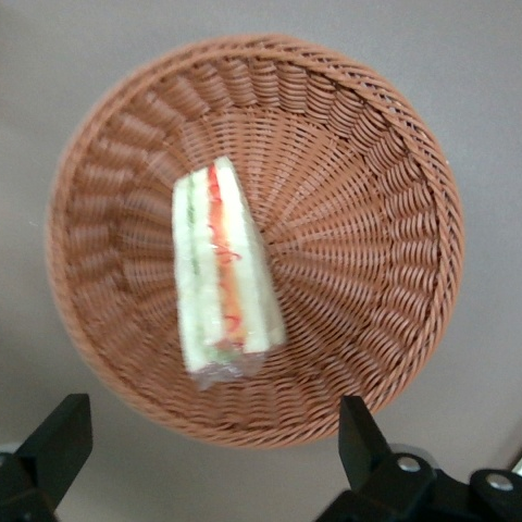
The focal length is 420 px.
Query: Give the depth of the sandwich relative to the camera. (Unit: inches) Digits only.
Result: 9.9
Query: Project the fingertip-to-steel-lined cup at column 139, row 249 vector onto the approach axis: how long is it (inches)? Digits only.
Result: Not in this picture.
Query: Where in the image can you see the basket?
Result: column 368, row 218
